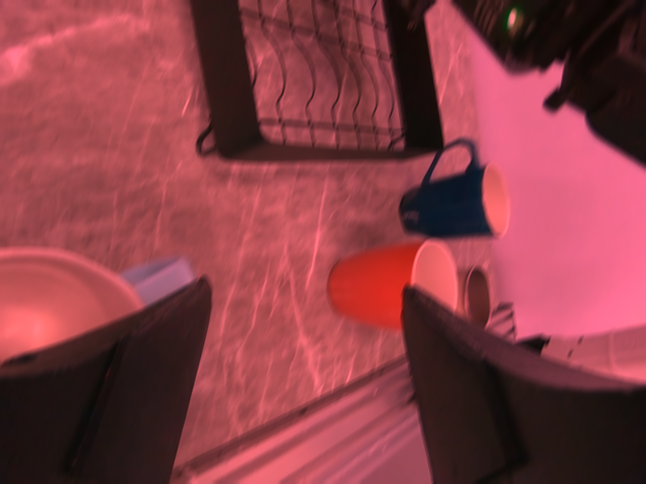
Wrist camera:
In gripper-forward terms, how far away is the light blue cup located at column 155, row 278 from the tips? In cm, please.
1.2 cm
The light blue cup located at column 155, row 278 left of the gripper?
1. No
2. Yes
2. Yes
